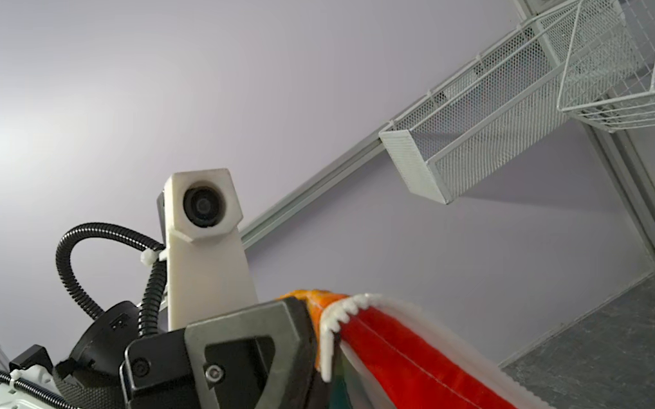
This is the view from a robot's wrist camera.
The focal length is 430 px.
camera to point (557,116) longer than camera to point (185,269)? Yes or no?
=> Yes.
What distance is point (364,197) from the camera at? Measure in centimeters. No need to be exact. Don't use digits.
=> Seventy-one centimetres.
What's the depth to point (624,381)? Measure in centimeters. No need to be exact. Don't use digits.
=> Fifty-five centimetres.
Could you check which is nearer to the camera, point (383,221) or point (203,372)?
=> Point (203,372).
